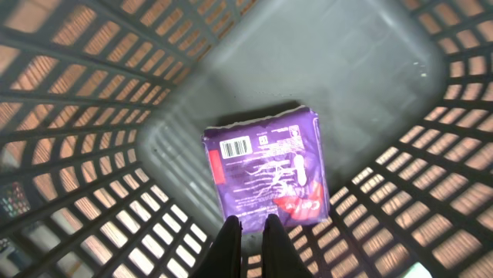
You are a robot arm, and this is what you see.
**Question:** Confirm or deny: the purple pack is wider than 5 centimetres. (Y/N)
**Answer:** Y

**Question:** How far away does the purple pack sit from the point where this was shot?
**Answer:** Around 26.2 centimetres.

